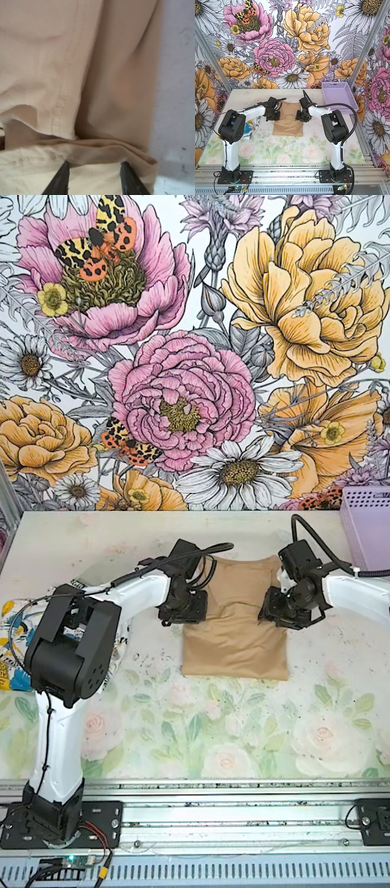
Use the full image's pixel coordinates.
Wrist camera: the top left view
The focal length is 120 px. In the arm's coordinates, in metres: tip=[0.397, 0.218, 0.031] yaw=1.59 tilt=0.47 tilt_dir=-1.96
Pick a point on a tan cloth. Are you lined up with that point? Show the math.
Tan cloth: at (39, 55)
Spot straight below the gripper: (94, 168)
Offset right in the picture ≈ -0.046 m
Offset up in the picture ≈ 0.082 m
Picture right, in the arm's axes = (cos(yaw), sin(yaw)) = (cos(1.59), sin(1.59)) = (-0.019, 1.000)
Picture up, in the arm's axes = (-sin(yaw), cos(yaw)) = (-1.000, -0.019)
Move = offset right * picture right + offset up * picture up = -0.046 * (-0.019, 1.000) + 0.082 * (-1.000, -0.019) = (-0.081, -0.048) m
Goal = tip + move = (0.397, 0.218) + (-0.081, -0.048) = (0.316, 0.170) m
Distance to move = sqrt((-0.081)^2 + (-0.048)^2) = 0.094 m
Lined up (within 0.02 m)? 0.094 >= 0.02, so no
